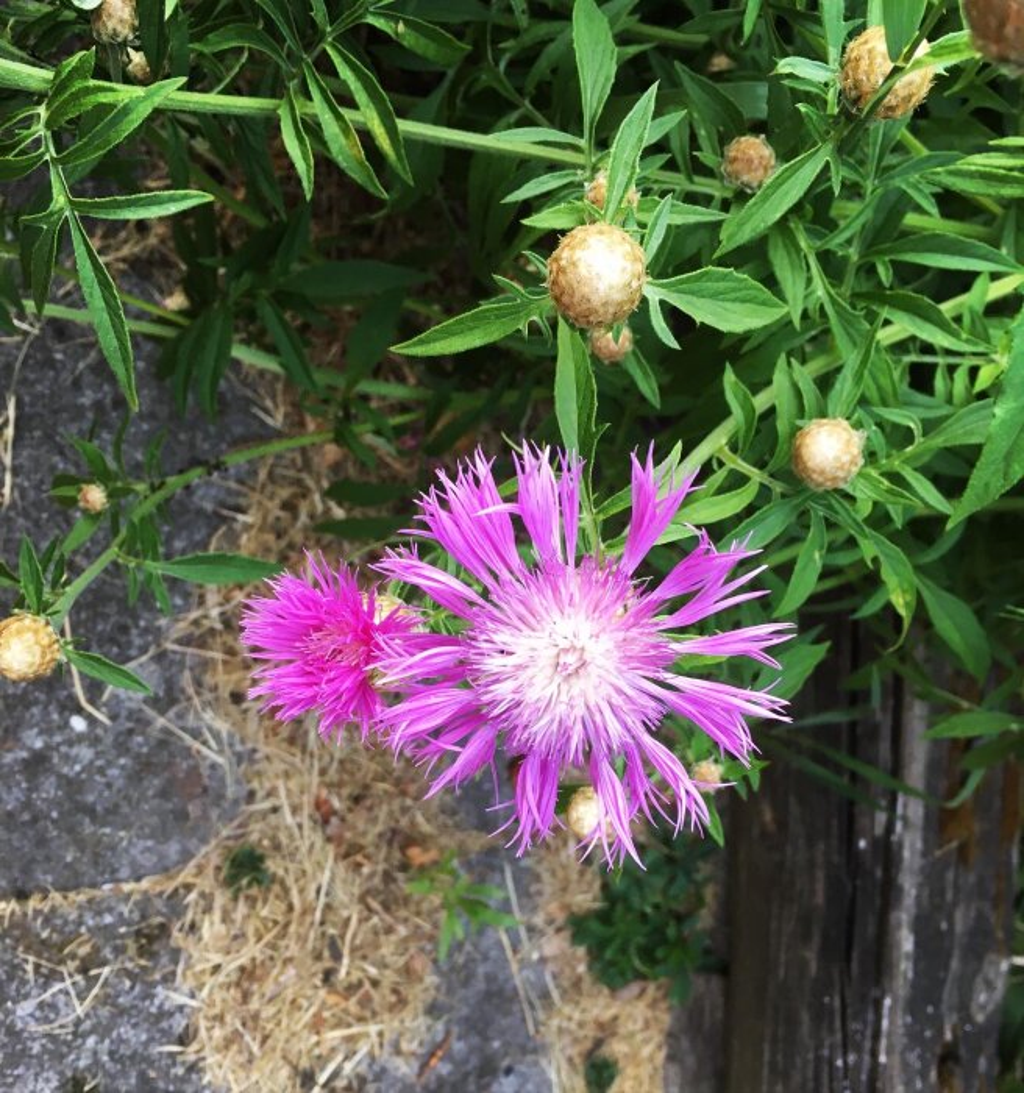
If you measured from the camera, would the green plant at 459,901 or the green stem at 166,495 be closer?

The green stem.

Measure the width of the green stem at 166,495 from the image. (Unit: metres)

0.003 m.

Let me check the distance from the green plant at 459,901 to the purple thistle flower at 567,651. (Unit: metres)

0.278 m.

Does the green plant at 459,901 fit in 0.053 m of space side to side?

Yep.

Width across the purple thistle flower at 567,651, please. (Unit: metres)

0.063 m.

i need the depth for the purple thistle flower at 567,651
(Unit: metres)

0.267 m.

